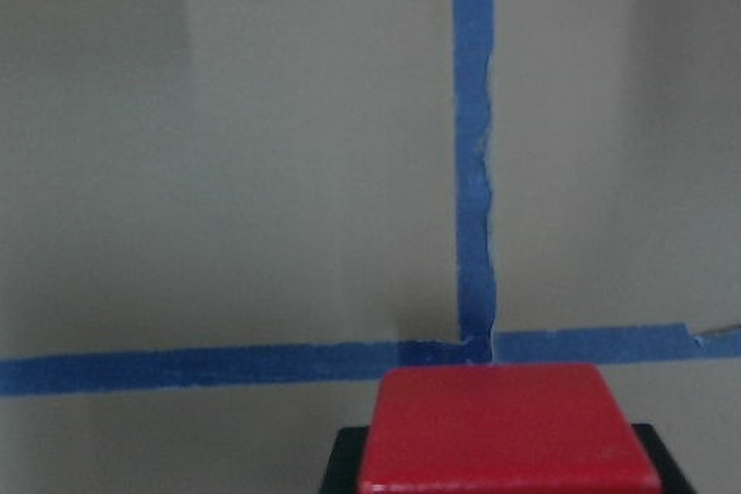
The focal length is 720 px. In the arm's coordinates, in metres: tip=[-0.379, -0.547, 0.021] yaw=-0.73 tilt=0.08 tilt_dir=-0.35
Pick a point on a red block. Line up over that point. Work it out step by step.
Red block: pixel (500, 471)
Where the gripper would land: (492, 464)
Offset right in the image ≈ -0.005 m
Offset up in the image ≈ 0.019 m
Image right, in the arm's axes = (cos(yaw), sin(yaw)) = (cos(-0.73), sin(-0.73)) = (0.745, -0.667)
Image up, in the arm's axes = (-sin(yaw), cos(yaw)) = (0.667, 0.745)
Move = offset right * image right + offset up * image up = -0.005 * (0.745, -0.667) + 0.019 * (0.667, 0.745) = (0.009, 0.017) m
Target = tip + move = (-0.379, -0.547) + (0.009, 0.017) = (-0.370, -0.530) m
Distance to move = sqrt(0.009^2 + 0.017^2) = 0.019 m
Lined up before moving (within 0.02 m)? 0.019 < 0.02, so yes
